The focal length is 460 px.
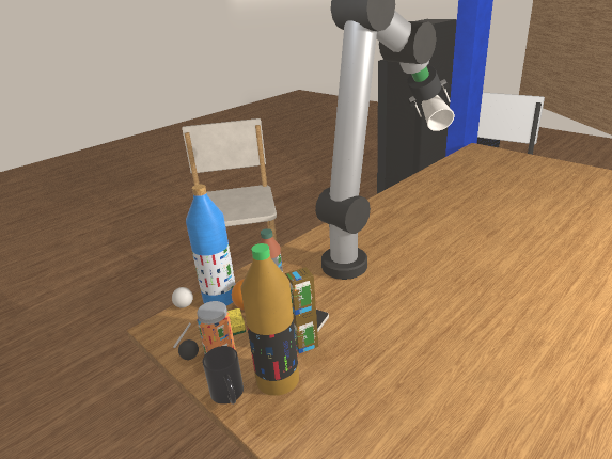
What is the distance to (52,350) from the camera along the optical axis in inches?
88.53

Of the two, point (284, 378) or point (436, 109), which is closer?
point (284, 378)

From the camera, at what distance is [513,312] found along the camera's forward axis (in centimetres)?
106.8

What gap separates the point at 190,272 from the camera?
2.77m

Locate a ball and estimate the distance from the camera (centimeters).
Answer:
(182, 297), 113.8 centimeters

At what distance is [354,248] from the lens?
3.999ft

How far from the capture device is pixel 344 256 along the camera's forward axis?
122.0cm

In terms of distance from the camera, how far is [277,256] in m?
1.18

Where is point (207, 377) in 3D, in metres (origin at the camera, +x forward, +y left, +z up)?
(0.872, 0.185, -0.279)

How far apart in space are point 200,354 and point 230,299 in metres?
0.18

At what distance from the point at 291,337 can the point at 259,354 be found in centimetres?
6.7

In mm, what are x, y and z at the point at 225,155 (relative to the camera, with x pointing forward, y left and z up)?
(2563, 445, 411)

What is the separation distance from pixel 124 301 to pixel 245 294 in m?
1.99

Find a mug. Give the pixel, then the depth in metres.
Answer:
(223, 377), 0.860 metres

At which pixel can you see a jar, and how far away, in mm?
(215, 326), 934 mm

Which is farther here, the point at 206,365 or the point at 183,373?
the point at 183,373

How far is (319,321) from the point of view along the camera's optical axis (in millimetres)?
1072

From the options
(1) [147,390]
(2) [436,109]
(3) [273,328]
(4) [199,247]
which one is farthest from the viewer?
(1) [147,390]

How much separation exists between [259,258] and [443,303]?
1.780 feet

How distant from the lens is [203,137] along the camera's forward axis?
8.189ft
